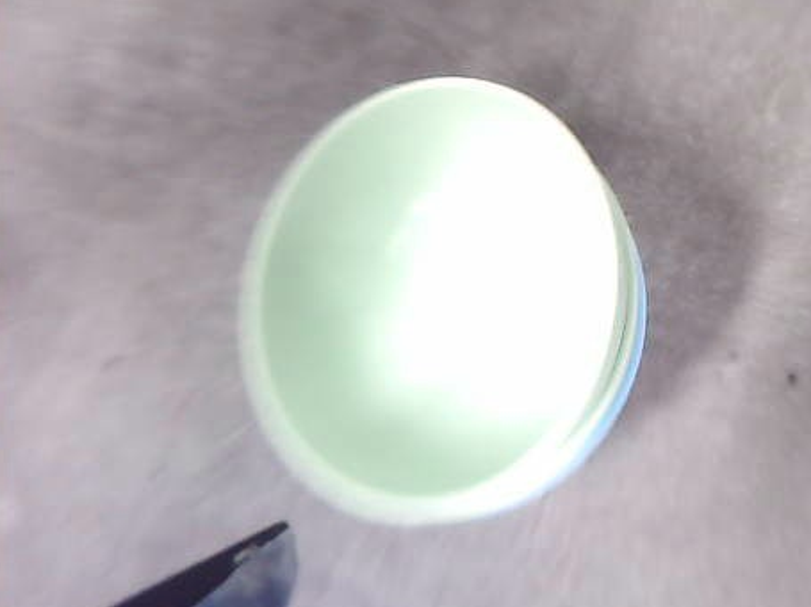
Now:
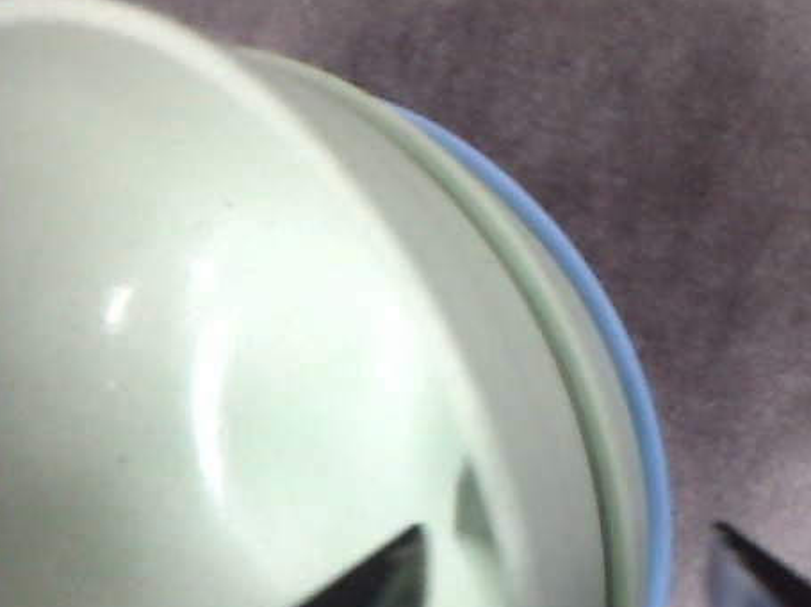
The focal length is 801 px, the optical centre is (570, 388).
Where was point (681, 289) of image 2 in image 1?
[654, 274]
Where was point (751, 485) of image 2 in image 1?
[677, 374]
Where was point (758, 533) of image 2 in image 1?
[677, 400]
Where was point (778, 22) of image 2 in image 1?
[713, 158]
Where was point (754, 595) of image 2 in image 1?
on the gripper
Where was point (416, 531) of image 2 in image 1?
on the gripper
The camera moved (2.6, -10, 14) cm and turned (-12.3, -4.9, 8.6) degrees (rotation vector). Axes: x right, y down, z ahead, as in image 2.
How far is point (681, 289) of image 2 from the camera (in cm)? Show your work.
Same point in image 1: (654, 274)
Lens distortion: small
With the camera's turn undone = (654, 274) rotated by (12.3, 4.9, -8.6) degrees = (698, 70)
Disparity in y = 70 - 289 = -219 px
Pixels from centre = 70 - 388 = -318 px
Depth = (focal length × move down - pixels from centre × move ahead) / disparity = (801 × (-10) - (-318) × 14) / (-219) = (-8010 - (-4452)) / (-219) = -3558 / (-219) = 16.2 cm
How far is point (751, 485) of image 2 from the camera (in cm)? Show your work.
Same point in image 1: (677, 374)
Lens distortion: small
With the camera's turn undone = (677, 374) rotated by (12.3, 4.9, -8.6) degrees = (735, 175)
Disparity in y = 175 - 485 = -310 px
Pixels from centre = 175 - 388 = -213 px
Depth = (focal length × move down - pixels from centre × move ahead) / disparity = (801 × (-10) - (-213) × 14) / (-310) = (-8010 - (-2982)) / (-310) = -5028 / (-310) = 16.2 cm
